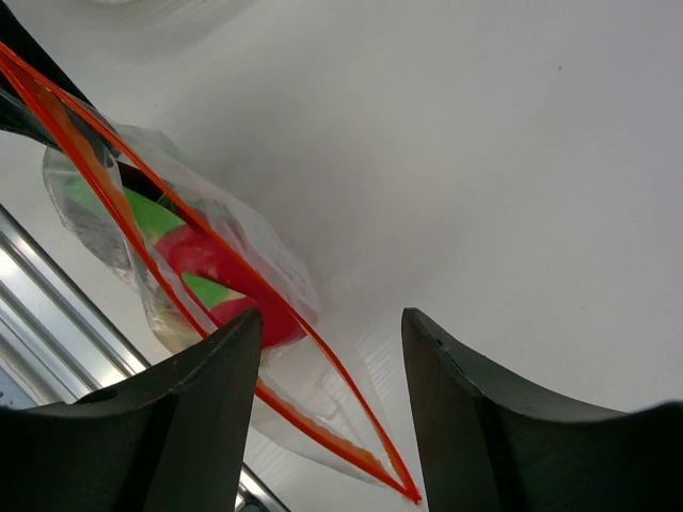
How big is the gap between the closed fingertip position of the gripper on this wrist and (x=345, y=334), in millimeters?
260

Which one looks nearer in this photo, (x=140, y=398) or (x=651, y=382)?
(x=140, y=398)

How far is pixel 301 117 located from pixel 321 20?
106 millimetres

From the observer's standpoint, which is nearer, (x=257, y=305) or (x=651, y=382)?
(x=257, y=305)

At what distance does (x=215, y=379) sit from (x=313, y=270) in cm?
31.3

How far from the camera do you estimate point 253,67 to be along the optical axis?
0.413 metres

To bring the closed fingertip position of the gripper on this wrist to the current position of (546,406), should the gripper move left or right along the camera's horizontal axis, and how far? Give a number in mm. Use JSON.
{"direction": "right", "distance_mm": 38}

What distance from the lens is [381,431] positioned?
40.0 centimetres

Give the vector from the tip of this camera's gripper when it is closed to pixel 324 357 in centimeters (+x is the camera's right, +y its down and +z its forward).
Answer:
(-1.2, 7.4, 25.1)

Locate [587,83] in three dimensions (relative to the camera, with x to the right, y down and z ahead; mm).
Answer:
(269, -192, 452)

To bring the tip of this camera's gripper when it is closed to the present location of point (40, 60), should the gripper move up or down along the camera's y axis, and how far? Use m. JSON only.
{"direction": "up", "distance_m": 0.078}

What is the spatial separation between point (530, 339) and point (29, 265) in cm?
48.5

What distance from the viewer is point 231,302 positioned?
246 millimetres

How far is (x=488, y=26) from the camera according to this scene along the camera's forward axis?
44.4 cm

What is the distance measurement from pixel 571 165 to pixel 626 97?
0.349ft

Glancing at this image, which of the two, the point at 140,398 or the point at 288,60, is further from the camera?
the point at 288,60

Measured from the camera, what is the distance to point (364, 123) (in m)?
0.421

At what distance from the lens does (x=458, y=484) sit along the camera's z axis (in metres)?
0.083

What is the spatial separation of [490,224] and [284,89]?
0.249m

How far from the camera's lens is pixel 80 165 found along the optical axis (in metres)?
0.124

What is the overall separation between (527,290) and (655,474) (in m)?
0.422

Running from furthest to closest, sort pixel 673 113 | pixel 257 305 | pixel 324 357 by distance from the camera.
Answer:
pixel 673 113
pixel 324 357
pixel 257 305

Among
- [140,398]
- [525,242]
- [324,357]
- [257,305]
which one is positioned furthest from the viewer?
[525,242]

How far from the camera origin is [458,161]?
428 mm

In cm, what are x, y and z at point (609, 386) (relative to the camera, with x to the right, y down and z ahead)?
(27.9, 13.2, 42.9)

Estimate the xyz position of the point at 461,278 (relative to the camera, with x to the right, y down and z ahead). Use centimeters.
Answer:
(12.1, 1.9, 42.0)

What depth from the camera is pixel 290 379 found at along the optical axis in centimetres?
39.6
